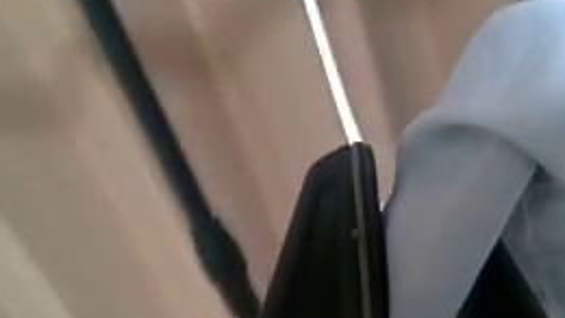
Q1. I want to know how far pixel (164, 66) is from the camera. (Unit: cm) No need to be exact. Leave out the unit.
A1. 74

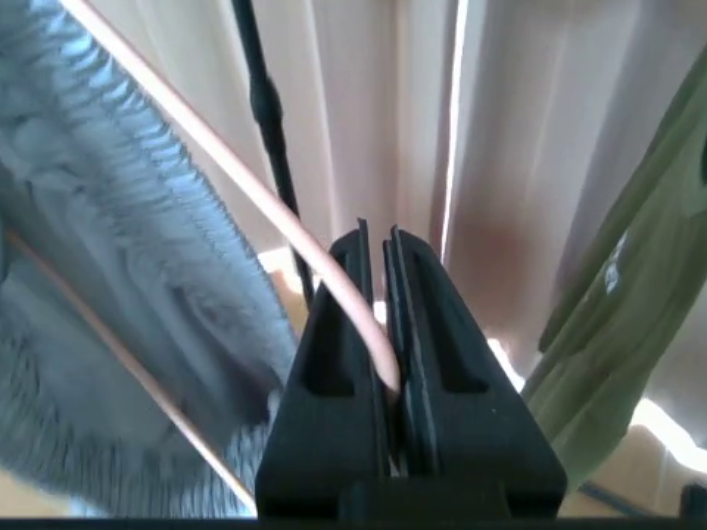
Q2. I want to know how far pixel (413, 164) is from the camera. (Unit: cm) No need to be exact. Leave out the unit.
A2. 80

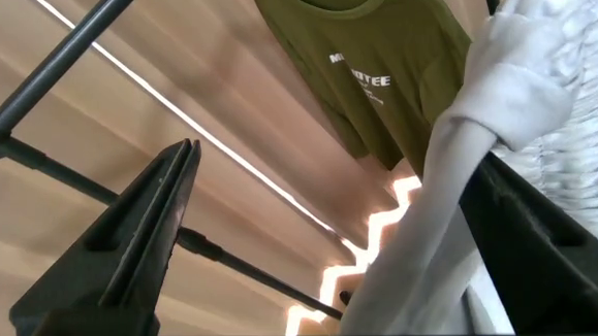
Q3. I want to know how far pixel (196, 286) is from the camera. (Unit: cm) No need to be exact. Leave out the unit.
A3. 94

